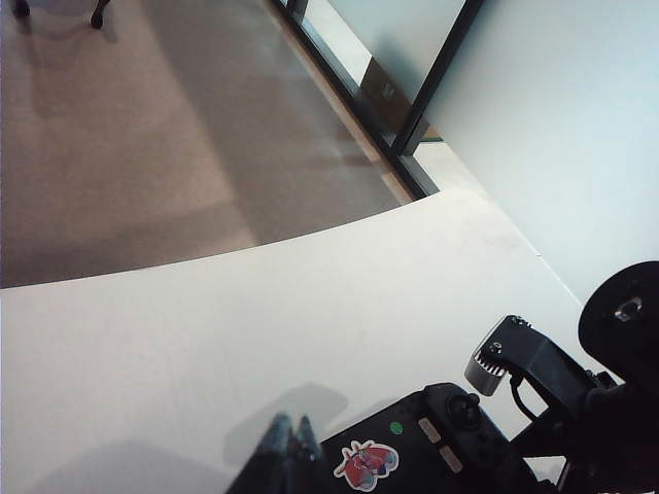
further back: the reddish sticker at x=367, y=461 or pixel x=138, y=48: Pixel x=138, y=48.
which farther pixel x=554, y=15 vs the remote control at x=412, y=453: Pixel x=554, y=15.
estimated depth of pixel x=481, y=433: 38 cm.
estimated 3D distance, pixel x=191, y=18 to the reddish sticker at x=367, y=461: 223 cm.
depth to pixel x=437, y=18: 154 cm.
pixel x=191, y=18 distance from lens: 210 cm.
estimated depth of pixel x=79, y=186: 132 cm.
